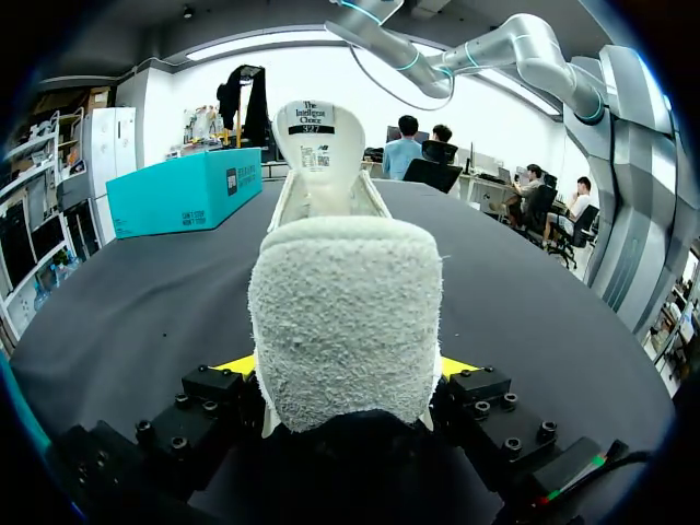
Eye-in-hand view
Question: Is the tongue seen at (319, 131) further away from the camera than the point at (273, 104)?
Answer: Nope.

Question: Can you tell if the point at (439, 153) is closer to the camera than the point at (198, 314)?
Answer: Nope.

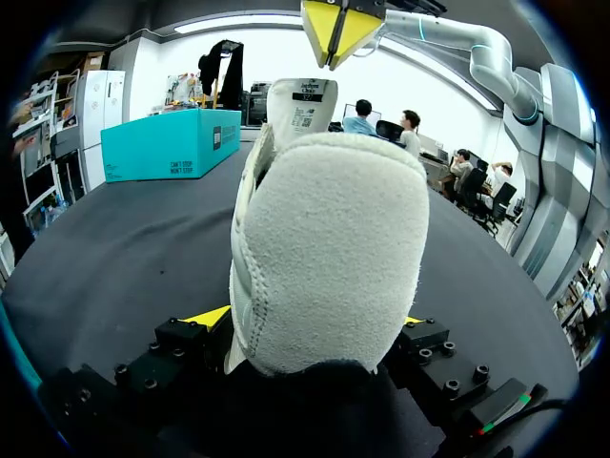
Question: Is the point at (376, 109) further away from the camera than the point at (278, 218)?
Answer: Yep.

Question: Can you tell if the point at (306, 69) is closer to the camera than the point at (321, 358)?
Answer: Nope.

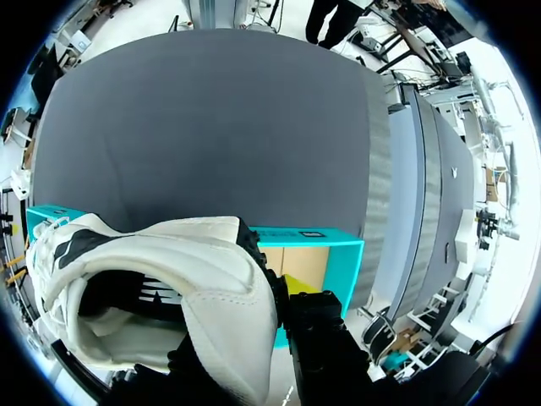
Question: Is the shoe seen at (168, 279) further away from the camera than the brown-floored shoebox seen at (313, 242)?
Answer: Nope.

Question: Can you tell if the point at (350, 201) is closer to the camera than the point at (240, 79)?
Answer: Nope.

